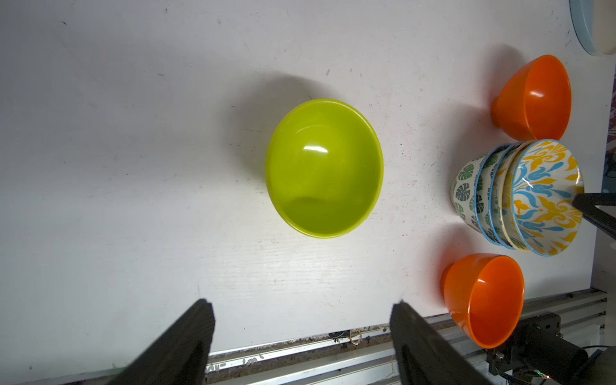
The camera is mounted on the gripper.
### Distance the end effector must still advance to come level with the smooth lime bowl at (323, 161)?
6.1 inches.

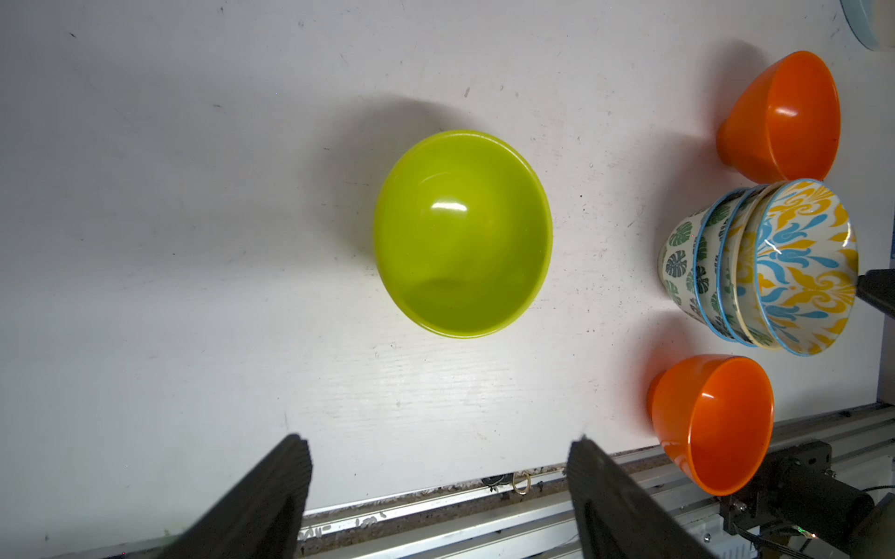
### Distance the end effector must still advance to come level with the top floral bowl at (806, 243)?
7.1 inches.

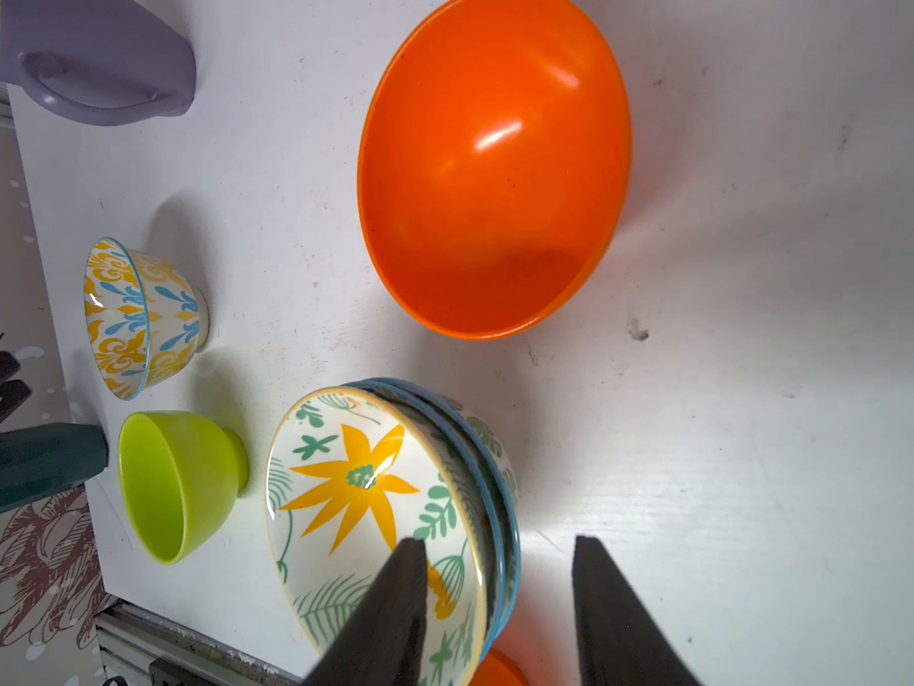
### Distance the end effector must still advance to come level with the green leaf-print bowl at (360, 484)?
3.3 inches.

